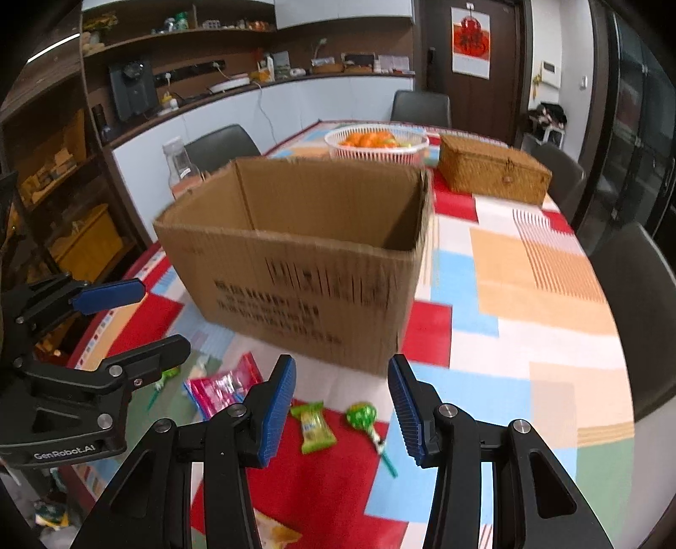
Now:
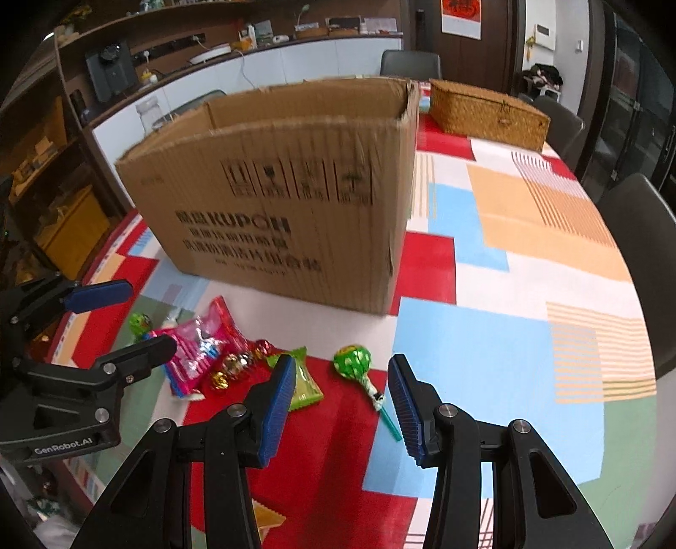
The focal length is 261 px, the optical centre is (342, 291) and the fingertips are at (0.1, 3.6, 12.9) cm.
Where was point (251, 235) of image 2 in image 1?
[283, 311]
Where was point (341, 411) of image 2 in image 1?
[350, 454]
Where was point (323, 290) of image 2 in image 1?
[340, 356]
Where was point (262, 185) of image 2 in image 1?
[299, 282]
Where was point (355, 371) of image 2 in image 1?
[363, 423]
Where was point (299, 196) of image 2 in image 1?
[330, 296]
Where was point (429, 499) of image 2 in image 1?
[425, 510]
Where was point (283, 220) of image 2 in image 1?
[314, 308]
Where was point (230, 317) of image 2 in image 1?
[258, 371]
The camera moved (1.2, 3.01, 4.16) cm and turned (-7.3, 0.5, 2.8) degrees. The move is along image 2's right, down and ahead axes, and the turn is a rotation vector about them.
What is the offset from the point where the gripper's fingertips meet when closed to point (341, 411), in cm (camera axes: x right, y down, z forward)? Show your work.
In image 1: (350, 454)
Lens distortion: too large to triangulate
Depth by eye ≈ 16.8 cm
Right of the camera ≈ 0.0 cm
Down from the camera ≈ 8.4 cm
Offset = (right, down, depth) - fingertips = (0.0, 8.4, 16.8) - (0.1, 3.6, 12.9) = (-0.1, 4.8, 3.9) cm
Between the fingers? no
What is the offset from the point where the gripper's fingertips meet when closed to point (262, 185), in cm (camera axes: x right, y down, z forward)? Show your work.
In image 1: (299, 282)
Lens distortion: too large to triangulate
Depth by eye ≈ 12.4 cm
Right of the camera ≈ -4.2 cm
Down from the camera ≈ -5.5 cm
Offset = (right, down, depth) - fingertips = (-4.2, -5.5, 12.4) - (0.1, 3.6, 12.9) = (-4.3, -9.1, -0.5) cm
Between the fingers? no
